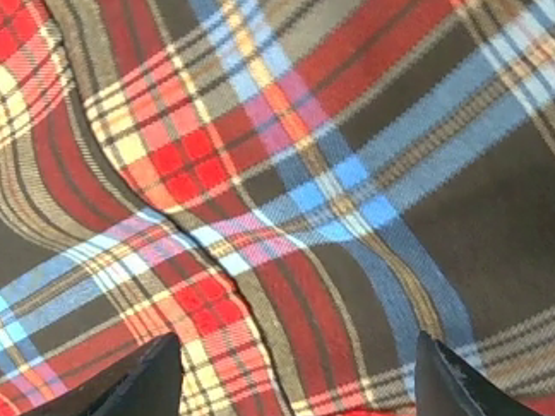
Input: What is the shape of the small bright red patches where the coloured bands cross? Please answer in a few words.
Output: Roughly square
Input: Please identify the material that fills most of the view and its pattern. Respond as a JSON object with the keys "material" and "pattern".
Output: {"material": "fabric", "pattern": "plaid"}
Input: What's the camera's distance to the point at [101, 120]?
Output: 206 mm
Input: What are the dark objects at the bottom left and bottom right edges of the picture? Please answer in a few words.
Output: The robot's gripper fingers
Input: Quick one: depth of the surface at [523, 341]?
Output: 179 mm
